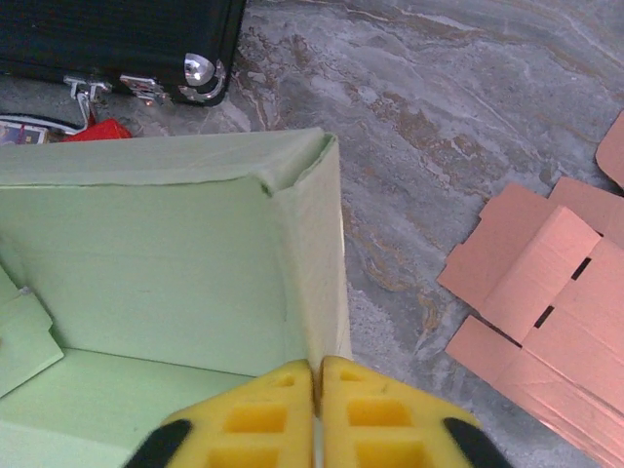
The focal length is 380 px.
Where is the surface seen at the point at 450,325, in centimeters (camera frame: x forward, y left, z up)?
(29.5, -10.7, -7.1)

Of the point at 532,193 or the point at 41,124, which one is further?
the point at 41,124

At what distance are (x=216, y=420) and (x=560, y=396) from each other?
31.2 cm

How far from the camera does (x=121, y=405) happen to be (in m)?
0.153

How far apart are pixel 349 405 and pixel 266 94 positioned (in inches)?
11.49

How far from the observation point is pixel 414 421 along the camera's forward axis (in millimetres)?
63

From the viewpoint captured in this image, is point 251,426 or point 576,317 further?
point 576,317

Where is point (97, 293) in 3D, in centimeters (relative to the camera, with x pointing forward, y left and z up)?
(16.2, 9.2, -2.6)

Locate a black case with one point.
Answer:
[117,39]

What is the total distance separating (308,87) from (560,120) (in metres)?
0.210

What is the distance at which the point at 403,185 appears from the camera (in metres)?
0.307

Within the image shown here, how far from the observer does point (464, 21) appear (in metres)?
0.322

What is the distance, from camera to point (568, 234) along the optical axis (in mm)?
275

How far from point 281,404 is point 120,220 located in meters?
0.101

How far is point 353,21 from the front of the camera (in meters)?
0.323

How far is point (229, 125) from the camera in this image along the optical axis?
0.315 meters

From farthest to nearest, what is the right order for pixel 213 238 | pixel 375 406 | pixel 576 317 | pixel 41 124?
pixel 41 124 > pixel 576 317 > pixel 213 238 > pixel 375 406

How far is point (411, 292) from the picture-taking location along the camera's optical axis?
298 mm
